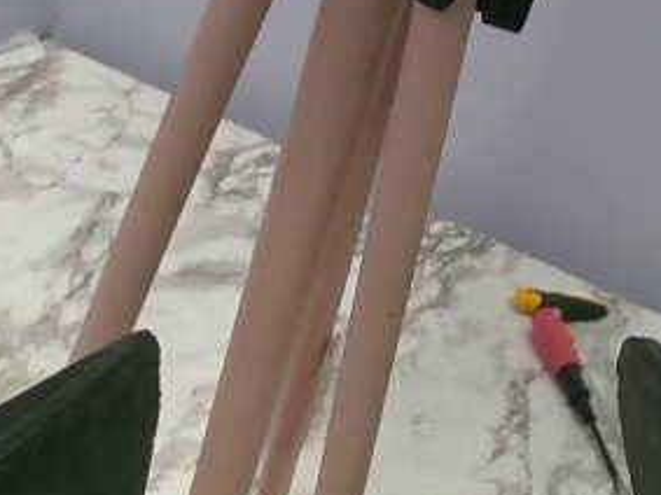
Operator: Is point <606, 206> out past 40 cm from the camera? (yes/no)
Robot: Yes
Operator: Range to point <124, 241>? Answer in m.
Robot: Approximately 0.241 m
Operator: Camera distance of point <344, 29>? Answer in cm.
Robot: Approximately 20.7 cm
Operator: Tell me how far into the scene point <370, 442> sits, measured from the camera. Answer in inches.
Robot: Approximately 9.5 in
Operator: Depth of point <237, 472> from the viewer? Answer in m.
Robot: Approximately 0.280 m
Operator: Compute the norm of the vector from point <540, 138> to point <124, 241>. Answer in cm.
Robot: Approximately 54.7 cm
